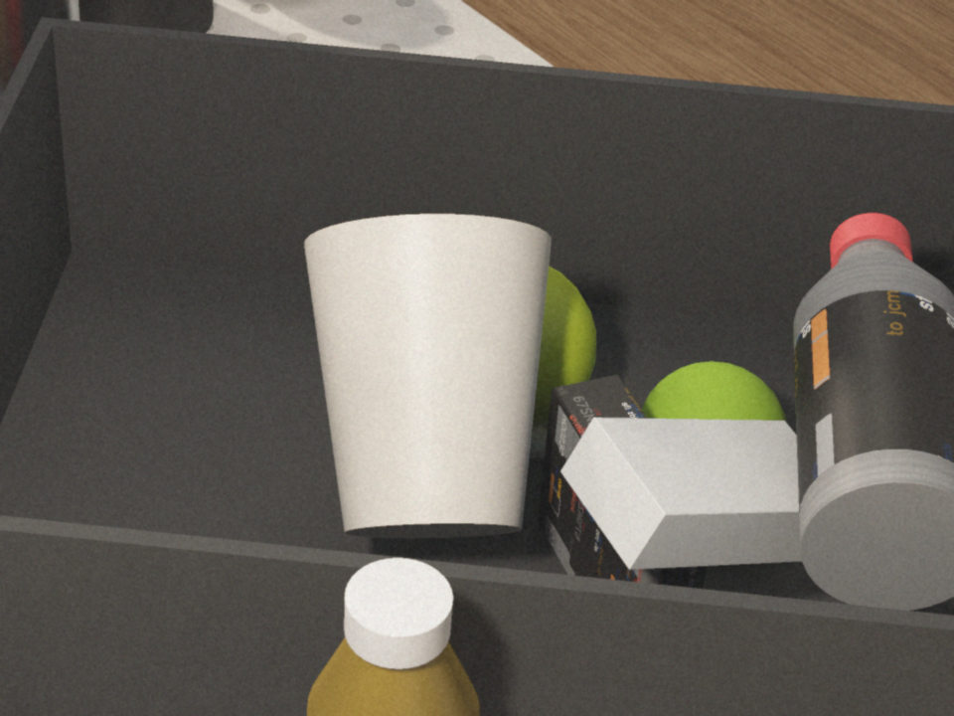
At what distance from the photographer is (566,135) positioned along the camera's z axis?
866 mm

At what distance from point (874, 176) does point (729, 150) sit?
2.46 inches

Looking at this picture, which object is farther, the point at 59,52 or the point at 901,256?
the point at 59,52

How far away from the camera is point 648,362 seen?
2.924ft

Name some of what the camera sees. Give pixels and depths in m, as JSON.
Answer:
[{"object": "block", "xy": [691, 489], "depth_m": 0.674}]

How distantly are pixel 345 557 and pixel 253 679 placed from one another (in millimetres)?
63

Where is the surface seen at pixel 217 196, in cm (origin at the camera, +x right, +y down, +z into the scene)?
(-11.5, -7.1, 90.2)

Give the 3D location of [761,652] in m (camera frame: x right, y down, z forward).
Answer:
(0.088, 0.091, 0.630)

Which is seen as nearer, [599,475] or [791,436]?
[599,475]

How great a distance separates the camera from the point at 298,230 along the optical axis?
2.986 feet

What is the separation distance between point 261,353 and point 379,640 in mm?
336

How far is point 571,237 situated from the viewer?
89.9 centimetres

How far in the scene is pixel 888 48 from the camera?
2943mm

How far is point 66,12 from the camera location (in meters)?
0.920

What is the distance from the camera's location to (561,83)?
33.46 inches

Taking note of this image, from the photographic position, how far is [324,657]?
650mm

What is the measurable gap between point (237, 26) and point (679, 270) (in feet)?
1.063

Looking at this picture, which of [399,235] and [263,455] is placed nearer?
[399,235]
